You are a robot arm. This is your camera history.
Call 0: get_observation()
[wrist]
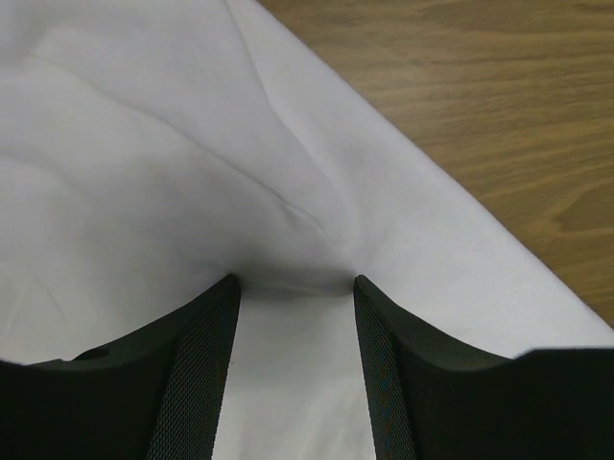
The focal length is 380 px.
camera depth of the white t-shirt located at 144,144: 12 cm
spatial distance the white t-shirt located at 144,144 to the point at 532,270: 19 cm
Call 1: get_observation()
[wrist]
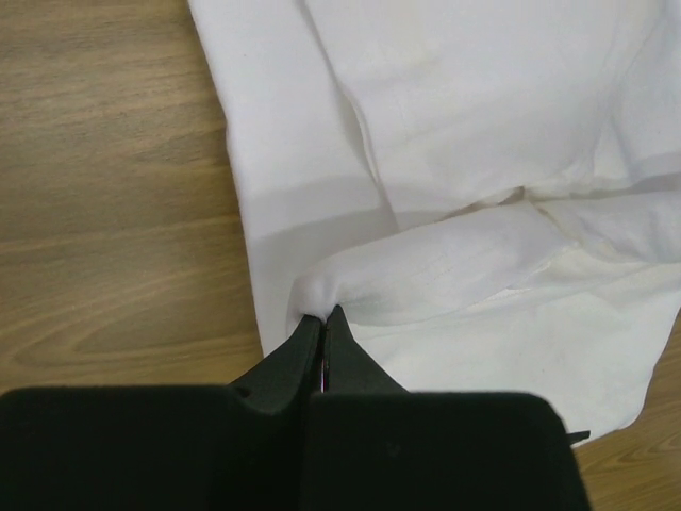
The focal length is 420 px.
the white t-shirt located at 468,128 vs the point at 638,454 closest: The white t-shirt located at 468,128
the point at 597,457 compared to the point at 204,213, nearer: The point at 204,213
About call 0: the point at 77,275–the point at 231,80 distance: 9 cm
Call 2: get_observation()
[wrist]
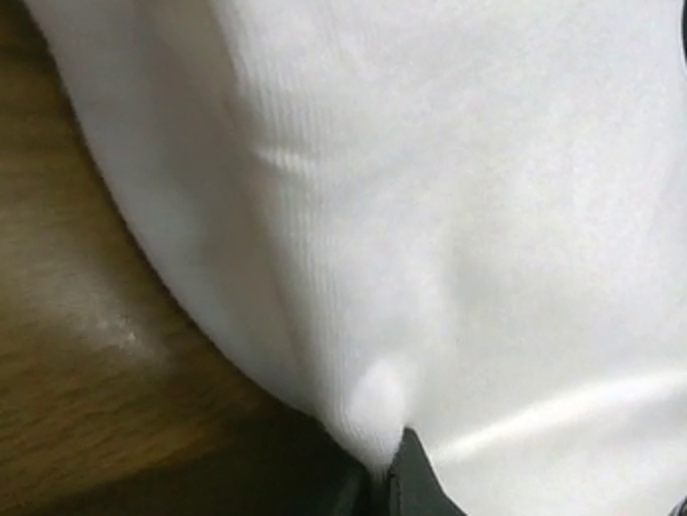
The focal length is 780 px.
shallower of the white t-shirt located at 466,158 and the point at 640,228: The white t-shirt located at 466,158
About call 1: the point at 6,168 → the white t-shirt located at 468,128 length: 17 cm
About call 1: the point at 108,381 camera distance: 19 cm
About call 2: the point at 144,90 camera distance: 10 cm
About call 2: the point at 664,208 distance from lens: 17 cm
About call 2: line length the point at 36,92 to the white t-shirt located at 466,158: 7 cm
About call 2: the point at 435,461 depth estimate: 15 cm
